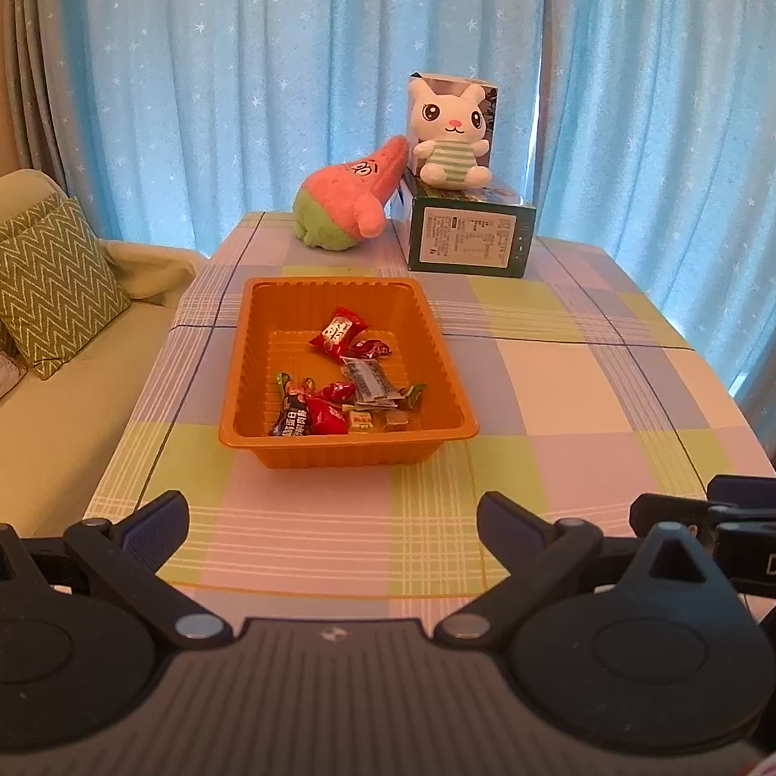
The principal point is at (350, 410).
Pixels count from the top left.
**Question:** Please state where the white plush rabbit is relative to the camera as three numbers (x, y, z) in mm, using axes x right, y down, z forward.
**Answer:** (174, -401, 597)

